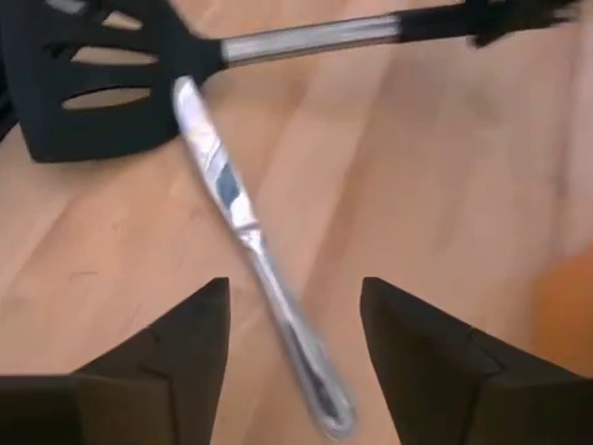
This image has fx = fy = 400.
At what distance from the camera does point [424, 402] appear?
0.077 meters

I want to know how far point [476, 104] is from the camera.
0.286 meters

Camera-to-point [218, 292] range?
0.091 meters

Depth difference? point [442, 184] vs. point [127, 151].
0.038 meters

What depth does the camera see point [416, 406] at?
0.079 meters

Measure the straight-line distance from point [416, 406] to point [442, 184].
0.196 meters

